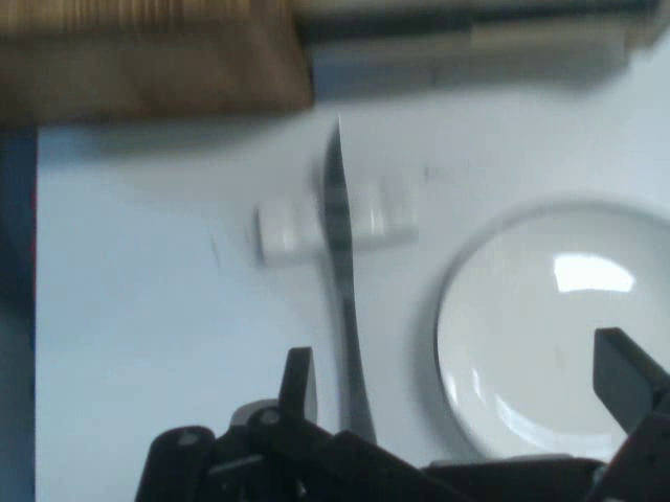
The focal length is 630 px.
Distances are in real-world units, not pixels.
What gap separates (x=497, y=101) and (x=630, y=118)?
0.089 metres

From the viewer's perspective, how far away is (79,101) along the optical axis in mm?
420

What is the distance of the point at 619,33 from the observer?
0.401 metres

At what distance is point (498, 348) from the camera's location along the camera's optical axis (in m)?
0.402

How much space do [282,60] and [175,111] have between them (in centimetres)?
10.4

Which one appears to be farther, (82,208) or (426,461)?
(82,208)

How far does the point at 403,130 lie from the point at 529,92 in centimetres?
9.0

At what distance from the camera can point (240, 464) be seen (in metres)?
0.116

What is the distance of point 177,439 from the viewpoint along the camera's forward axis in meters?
0.120

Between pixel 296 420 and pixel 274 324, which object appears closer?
pixel 296 420

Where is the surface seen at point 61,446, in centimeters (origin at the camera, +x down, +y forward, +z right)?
(12.8, 41.8, -17.9)

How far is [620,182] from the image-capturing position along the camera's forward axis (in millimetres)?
424

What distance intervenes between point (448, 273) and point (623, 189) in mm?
128

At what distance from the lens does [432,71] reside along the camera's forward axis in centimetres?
45.3

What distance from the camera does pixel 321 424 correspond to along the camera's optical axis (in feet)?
1.335

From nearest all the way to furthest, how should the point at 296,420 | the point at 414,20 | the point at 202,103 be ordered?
the point at 296,420 → the point at 414,20 → the point at 202,103

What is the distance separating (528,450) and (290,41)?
280 mm

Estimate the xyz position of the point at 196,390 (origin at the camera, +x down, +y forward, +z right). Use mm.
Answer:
(92, 417, -92)

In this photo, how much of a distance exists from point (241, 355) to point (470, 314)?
15.2 cm

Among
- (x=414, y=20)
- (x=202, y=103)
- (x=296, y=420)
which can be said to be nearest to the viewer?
(x=296, y=420)

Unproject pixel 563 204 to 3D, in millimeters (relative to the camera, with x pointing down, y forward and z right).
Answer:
(-28, 391, 140)

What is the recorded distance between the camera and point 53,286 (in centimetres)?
44.1

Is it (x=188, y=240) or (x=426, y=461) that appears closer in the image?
(x=426, y=461)
